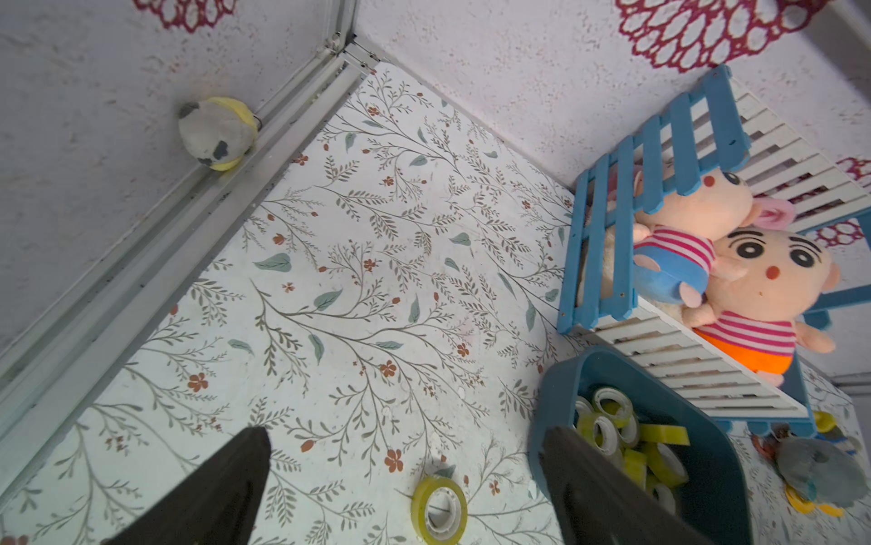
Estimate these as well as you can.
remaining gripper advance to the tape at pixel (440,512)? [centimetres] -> roughly 9.2 centimetres
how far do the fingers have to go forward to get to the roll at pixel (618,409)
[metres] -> roughly 0.196 metres
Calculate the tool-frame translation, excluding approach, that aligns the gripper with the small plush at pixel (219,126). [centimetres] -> 19.1 centimetres to the left / 7.1 centimetres up
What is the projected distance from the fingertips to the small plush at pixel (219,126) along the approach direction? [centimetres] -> roughly 26.5 centimetres
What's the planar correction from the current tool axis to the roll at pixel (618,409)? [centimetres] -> 24.9 centimetres to the right / 22.2 centimetres down
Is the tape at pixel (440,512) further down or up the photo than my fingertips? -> down
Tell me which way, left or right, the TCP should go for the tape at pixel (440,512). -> right
